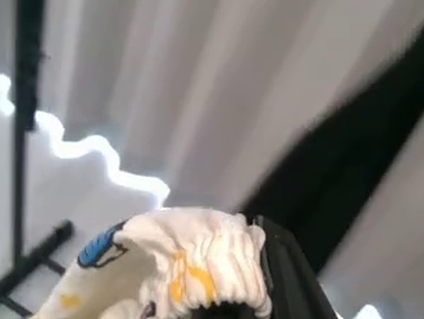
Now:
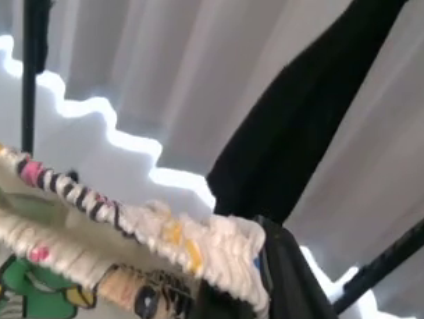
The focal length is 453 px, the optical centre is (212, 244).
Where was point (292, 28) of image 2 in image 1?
[305, 68]
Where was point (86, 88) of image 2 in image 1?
[85, 128]
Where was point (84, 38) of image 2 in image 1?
[83, 77]
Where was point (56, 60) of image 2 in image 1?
[52, 102]
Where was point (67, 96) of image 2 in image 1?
[65, 138]
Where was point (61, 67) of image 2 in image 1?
[58, 109]
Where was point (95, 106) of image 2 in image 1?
[93, 145]
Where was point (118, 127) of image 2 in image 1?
[121, 168]
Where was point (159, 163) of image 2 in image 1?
[165, 204]
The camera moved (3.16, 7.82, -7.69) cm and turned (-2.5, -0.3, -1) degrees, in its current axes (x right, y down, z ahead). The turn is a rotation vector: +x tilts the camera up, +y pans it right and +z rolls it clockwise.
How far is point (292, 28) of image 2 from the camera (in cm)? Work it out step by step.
In image 1: (305, 68)
Lens distortion: small
Without the rotation = (305, 68) rotated by (2.5, 0.3, 1) degrees = (312, 46)
Parallax in x = 312 − 292 = 20 px
Pixels from centre = 312 − 212 = 100 px
Depth = (focal length × move right − pixels from centre × move ahead) / parallax = (453 × 3.16 − 100 × (-7.69)) / 20 = (1431.48 − (-769)) / 20 = 2200.48 / 20 = 110.0 cm
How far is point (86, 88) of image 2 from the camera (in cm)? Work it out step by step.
In image 1: (85, 128)
Lens distortion: small
Without the rotation = (85, 128) rotated by (2.5, 0.3, 1) degrees = (88, 105)
Parallax in y = 105 − 88 = 17 px
Pixels from centre = 105 − 244 = -139 px
Depth = (focal length × move down − pixels from centre × move ahead) / parallax = (453 × 7.82 − (-139) × (-7.69)) / 17 = (3542.46 − 1068.91) / 17 = 2473.55 / 17 = 145.5 cm
